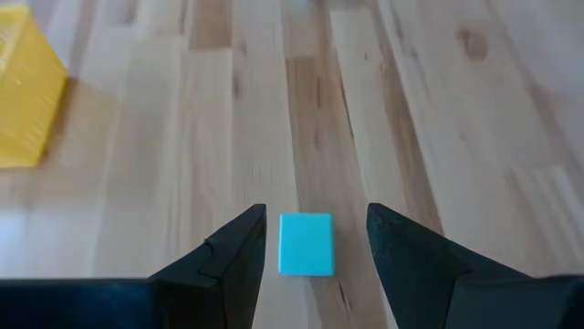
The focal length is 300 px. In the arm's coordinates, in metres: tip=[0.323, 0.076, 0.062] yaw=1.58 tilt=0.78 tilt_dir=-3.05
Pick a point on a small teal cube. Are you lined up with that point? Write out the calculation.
Small teal cube: pixel (307, 238)
Where the gripper would land if it went straight down: (321, 244)
Error right in the image ≈ -0.008 m
Error up in the image ≈ 0.002 m
Image right, in the arm's axes = (cos(yaw), sin(yaw)) = (cos(1.58), sin(1.58)) = (-0.009, 1.000)
Image up, in the arm's axes = (-sin(yaw), cos(yaw)) = (-1.000, -0.009)
Move = error right × image right + error up × image up = -0.008 × (-0.009, 1.000) + 0.002 × (-1.000, -0.009) = (-0.002, -0.008) m
Goal = tip + move = (0.323, 0.076) + (-0.002, -0.008) = (0.321, 0.068) m
Distance to move = √((-0.002)² + (-0.008)²) = 0.008 m
Lined up (within 0.02 m)? 0.008 < 0.02, so yes
